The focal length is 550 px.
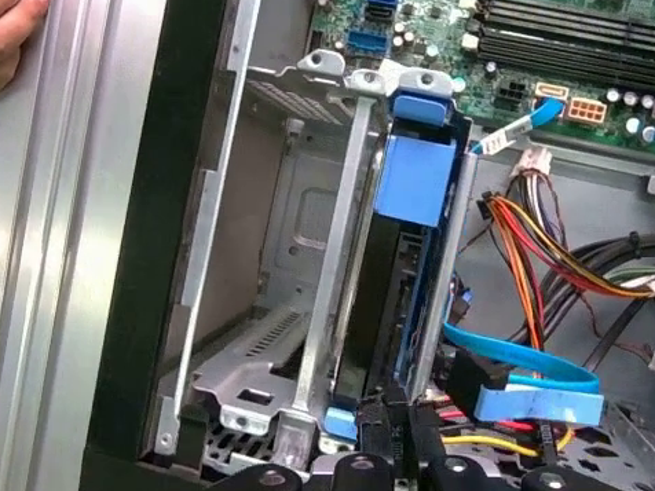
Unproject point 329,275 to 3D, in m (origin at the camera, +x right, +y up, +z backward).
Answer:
(0.001, -0.010, -0.185)

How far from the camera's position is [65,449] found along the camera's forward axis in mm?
388

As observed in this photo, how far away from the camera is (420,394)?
188 mm

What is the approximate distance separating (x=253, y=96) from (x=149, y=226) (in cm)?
9.5

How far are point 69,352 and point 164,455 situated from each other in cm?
22.9

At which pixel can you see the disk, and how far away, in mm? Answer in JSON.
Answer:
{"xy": [401, 297], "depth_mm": 182}

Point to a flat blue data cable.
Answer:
[533, 359]

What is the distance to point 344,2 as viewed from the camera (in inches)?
12.11

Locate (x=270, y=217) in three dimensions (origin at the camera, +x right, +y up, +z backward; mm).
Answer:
(-35, 17, -340)

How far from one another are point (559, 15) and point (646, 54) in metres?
0.051

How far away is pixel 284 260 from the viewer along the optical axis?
0.343 metres

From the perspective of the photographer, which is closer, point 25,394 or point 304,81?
point 304,81

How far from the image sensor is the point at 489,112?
0.300 metres

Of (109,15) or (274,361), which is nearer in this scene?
(274,361)

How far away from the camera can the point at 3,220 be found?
0.381 metres

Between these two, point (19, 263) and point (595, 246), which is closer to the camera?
point (595, 246)

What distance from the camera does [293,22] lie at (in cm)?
28.6

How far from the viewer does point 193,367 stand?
214mm

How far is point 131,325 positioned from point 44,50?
0.275 meters

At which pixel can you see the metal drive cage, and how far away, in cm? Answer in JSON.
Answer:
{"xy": [275, 282], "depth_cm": 34.4}
